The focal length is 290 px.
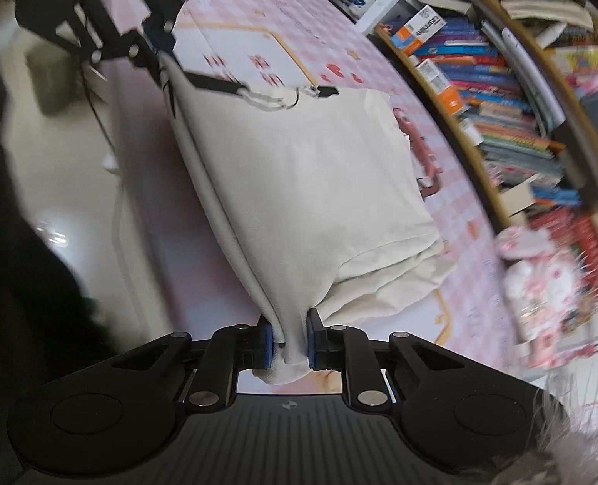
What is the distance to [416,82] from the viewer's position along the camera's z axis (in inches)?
22.18

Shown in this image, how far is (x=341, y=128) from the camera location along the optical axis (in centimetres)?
26.9

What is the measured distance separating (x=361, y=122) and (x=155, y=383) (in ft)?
1.02

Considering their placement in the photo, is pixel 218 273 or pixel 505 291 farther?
pixel 505 291

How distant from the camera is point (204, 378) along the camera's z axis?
0.205ft

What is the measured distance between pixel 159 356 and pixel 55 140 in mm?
672

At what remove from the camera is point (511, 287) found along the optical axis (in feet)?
1.35

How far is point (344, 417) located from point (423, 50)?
783 millimetres

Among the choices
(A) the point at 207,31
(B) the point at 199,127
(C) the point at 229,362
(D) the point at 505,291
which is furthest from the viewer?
(D) the point at 505,291

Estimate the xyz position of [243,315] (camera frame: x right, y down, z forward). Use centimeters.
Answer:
(-3.8, 5.0, 19.1)

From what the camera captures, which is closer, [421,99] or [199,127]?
[199,127]

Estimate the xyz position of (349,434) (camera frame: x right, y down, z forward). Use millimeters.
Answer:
(10, 37, 46)

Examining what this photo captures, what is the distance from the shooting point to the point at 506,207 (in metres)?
0.50

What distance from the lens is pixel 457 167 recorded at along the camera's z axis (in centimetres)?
51.1

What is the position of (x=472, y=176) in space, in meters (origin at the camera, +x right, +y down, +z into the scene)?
(0.375, -0.143, 0.527)

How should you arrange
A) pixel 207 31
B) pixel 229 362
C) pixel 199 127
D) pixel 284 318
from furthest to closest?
pixel 207 31, pixel 199 127, pixel 284 318, pixel 229 362

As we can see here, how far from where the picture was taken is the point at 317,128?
9.78 inches

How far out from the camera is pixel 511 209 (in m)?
0.49

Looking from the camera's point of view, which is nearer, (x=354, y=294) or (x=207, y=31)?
(x=354, y=294)

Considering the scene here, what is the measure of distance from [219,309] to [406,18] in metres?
0.88

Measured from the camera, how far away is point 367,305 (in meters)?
0.21

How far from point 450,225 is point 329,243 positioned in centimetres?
28.9

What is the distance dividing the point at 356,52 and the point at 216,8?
0.974ft
